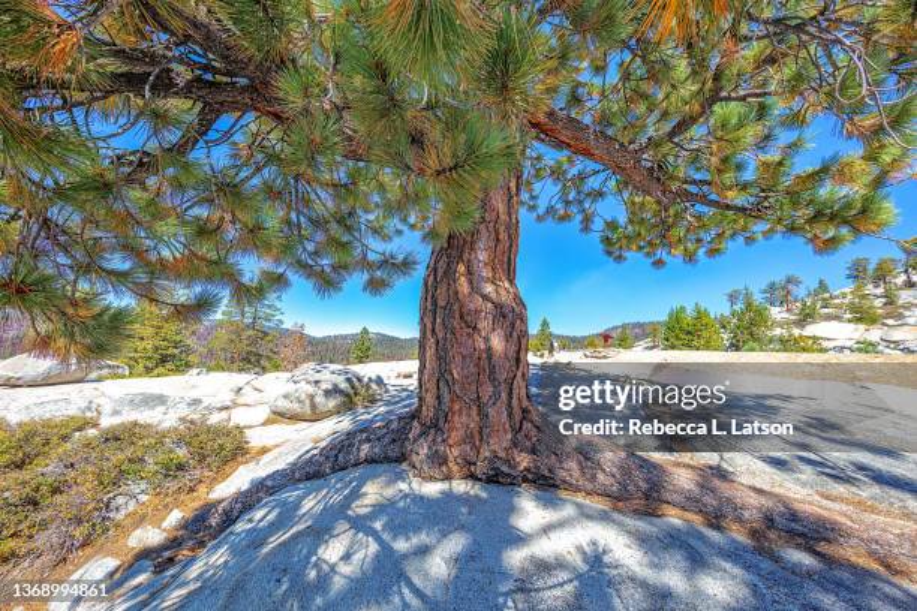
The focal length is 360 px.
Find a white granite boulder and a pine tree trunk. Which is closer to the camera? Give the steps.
White granite boulder: at (322, 391), depth: about 445.8 cm
Pine tree trunk: at (474, 355), depth: about 205.9 cm
Depths: 205.9 < 445.8
Closer to the camera: pine tree trunk
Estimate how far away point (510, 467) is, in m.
1.990
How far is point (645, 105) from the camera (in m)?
2.485
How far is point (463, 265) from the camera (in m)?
2.141
